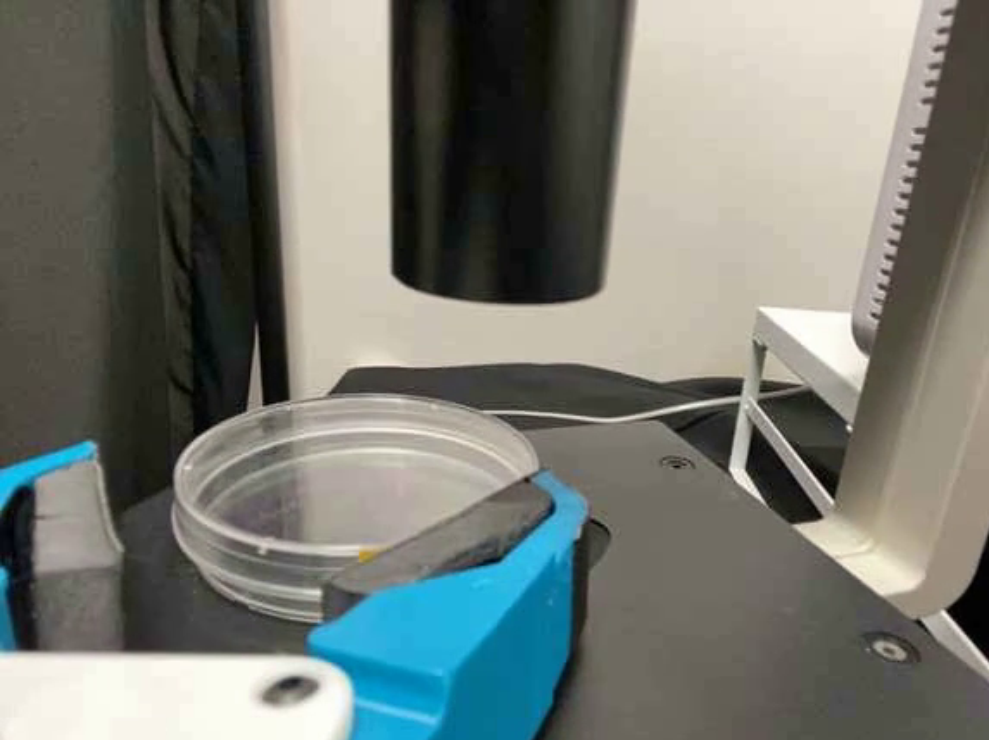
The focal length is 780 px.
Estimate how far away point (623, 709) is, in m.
0.14
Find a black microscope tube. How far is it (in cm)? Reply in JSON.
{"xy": [499, 156], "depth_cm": 12.3}
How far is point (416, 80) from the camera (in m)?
0.12
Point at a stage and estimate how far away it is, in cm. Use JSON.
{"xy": [741, 639], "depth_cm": 16.3}
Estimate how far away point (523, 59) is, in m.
0.12
